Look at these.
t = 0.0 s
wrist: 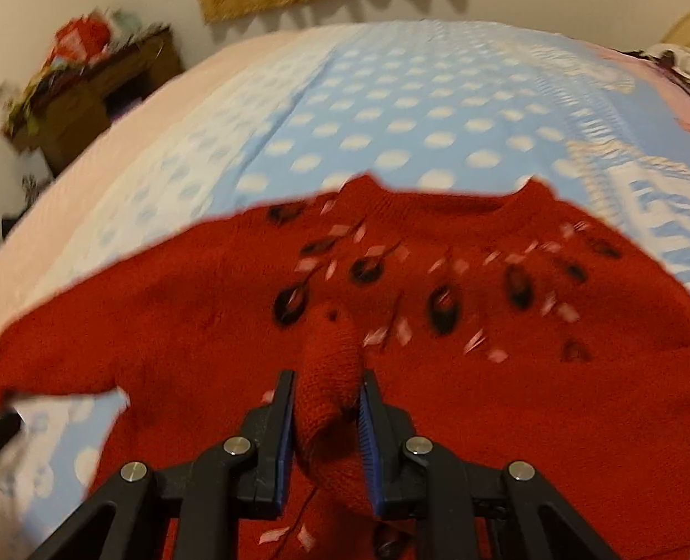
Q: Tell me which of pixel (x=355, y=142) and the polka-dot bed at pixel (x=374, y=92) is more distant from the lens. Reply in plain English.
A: Depth comparison of pixel (x=355, y=142) and the polka-dot bed at pixel (x=374, y=92): the farther is the polka-dot bed at pixel (x=374, y=92).
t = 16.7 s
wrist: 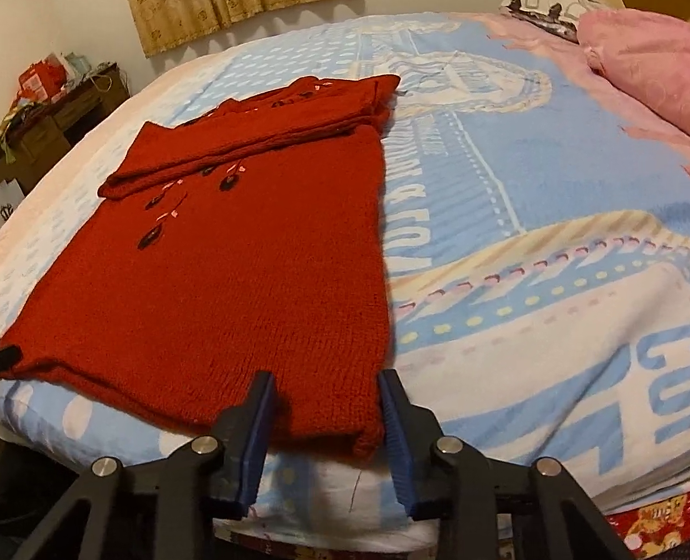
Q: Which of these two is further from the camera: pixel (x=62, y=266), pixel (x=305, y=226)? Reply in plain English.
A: Comparing pixel (x=305, y=226) and pixel (x=62, y=266), the more distant object is pixel (x=62, y=266).
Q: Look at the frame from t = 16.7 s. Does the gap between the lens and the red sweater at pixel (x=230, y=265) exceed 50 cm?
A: No
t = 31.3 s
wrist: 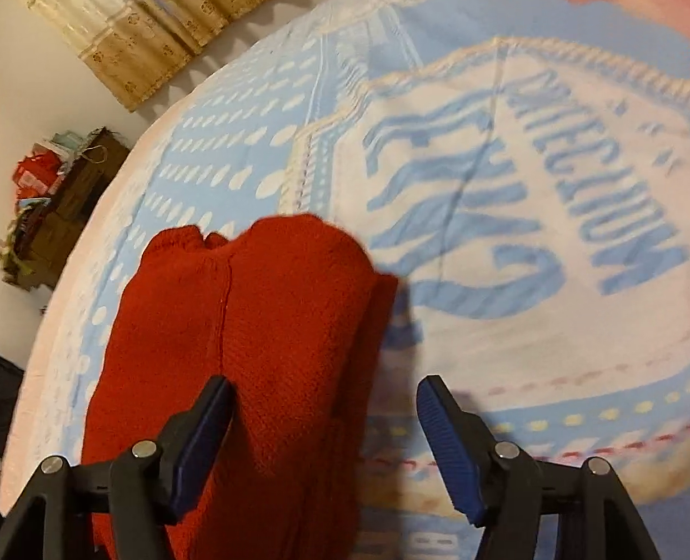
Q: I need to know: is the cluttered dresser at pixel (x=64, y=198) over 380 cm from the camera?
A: No
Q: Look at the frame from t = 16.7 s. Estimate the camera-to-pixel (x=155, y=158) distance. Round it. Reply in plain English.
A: Along the camera's viewing axis, pixel (x=155, y=158) is 39 cm out.
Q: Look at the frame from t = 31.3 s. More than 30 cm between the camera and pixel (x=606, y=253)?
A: No
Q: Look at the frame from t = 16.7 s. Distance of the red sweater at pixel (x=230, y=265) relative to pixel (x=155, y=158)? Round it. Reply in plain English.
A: The direct distance between pixel (x=155, y=158) and the red sweater at pixel (x=230, y=265) works out to 31 cm.
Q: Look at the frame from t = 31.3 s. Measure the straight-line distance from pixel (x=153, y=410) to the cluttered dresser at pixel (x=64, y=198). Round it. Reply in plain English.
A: Going straight from pixel (x=153, y=410) to the cluttered dresser at pixel (x=64, y=198) covers 219 cm.
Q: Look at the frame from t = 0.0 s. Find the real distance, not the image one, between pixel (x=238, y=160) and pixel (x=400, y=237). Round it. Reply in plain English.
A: A straight line from pixel (x=238, y=160) to pixel (x=400, y=237) would be 24 cm long.
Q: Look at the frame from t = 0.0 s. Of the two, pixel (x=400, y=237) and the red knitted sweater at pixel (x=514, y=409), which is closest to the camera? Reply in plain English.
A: Between the red knitted sweater at pixel (x=514, y=409) and pixel (x=400, y=237), the nearer to the camera turns out to be the red knitted sweater at pixel (x=514, y=409).
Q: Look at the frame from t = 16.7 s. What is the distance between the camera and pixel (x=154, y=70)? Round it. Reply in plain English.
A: The range from the camera to pixel (x=154, y=70) is 194 cm.
